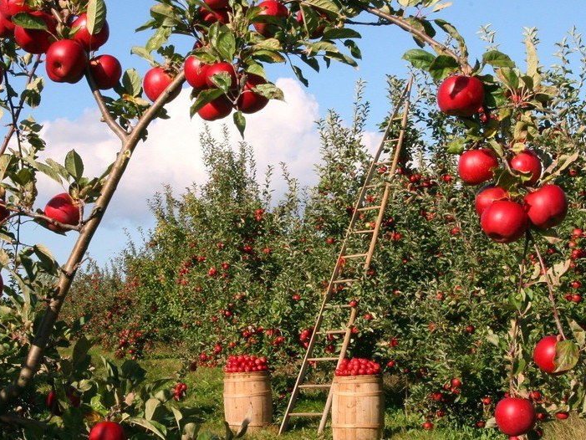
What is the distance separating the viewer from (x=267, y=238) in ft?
31.5

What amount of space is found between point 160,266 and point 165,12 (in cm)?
1447

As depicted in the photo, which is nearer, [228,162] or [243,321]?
[243,321]

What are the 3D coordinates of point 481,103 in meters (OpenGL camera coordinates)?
(0.35, 0.22, -1.37)

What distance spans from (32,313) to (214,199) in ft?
29.0

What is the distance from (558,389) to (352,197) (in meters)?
6.72

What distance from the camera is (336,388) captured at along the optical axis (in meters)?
7.26

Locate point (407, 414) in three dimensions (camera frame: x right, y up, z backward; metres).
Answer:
(1.23, -2.09, -7.95)

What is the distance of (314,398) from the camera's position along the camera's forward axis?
983 cm

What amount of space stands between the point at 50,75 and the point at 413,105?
22.2ft

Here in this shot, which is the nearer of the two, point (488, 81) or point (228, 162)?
point (488, 81)

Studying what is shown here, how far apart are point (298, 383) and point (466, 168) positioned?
6.53 metres

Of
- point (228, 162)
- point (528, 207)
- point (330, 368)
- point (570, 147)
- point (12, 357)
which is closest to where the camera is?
point (528, 207)

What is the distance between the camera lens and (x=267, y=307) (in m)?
8.82

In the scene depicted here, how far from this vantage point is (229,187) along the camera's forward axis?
10.9 m

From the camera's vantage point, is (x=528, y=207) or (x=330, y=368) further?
(x=330, y=368)

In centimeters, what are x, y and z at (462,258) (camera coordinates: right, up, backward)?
(152, -34, -662)

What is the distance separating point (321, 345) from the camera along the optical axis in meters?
8.24

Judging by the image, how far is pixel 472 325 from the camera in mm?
6626

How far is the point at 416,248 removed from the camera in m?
7.60

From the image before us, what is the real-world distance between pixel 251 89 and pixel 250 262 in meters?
8.33

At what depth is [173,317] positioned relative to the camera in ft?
47.1

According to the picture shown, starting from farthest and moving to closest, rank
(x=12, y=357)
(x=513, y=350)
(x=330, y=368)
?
(x=330, y=368)
(x=12, y=357)
(x=513, y=350)
